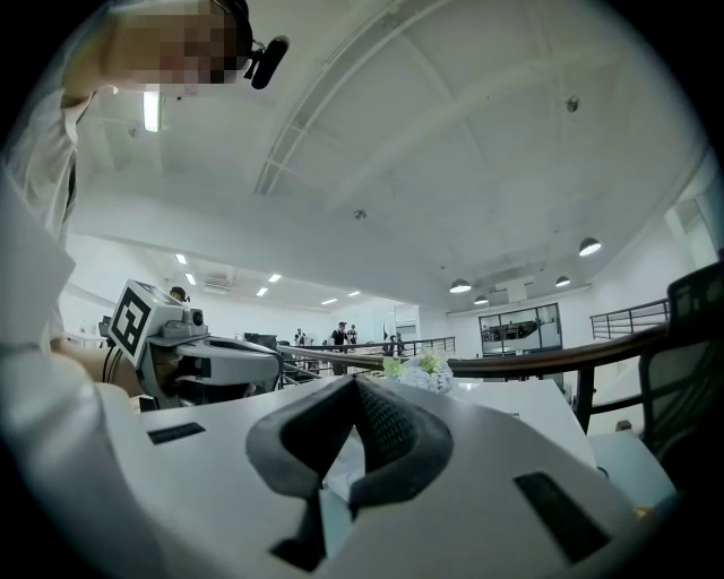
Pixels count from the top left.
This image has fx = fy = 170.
Prompt: What depth does the camera see the point at [364, 236] at in m?
Response: 3.48

Prompt: Which is closer: the point at [364, 270], the point at [217, 260]?
Response: point at [217, 260]

Prompt: Tell me the distance from the viewpoint to the point at [506, 251]. [m]
Response: 3.81

Prompt: Depth estimate for the point at [516, 238], please. [m]
Response: 3.29

Prompt: need distance the point at [516, 238] to the point at [310, 200]
[m]
Response: 4.79

